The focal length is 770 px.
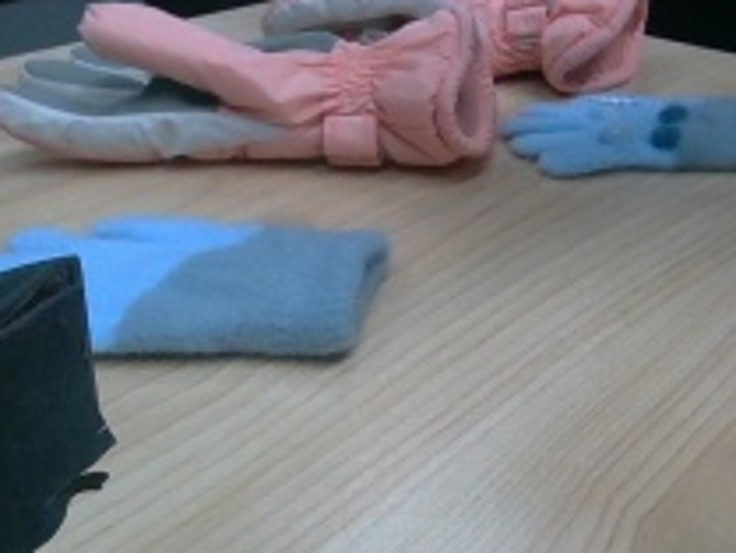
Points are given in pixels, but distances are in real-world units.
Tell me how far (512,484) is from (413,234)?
0.118 m

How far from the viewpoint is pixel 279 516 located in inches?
6.61

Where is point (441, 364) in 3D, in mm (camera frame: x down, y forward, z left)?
(24, 211, -21)

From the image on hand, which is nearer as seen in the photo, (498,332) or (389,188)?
(498,332)

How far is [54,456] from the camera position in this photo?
0.083 metres

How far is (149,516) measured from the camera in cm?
16.9

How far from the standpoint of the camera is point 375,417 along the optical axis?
0.193 meters

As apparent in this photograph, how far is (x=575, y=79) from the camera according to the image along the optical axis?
0.388m

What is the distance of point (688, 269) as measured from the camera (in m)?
0.247

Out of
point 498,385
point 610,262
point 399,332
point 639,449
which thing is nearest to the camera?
point 639,449

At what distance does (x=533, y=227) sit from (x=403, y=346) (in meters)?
0.085

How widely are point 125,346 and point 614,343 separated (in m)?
0.137

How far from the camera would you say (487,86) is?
328 mm

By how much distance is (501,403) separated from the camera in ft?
0.643

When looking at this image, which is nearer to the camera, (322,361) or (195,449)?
(195,449)

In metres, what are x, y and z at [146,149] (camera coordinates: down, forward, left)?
(-0.052, 0.317, 0.091)

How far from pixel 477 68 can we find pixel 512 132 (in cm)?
3.6

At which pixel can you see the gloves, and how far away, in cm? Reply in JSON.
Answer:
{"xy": [244, 96], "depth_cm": 30.1}
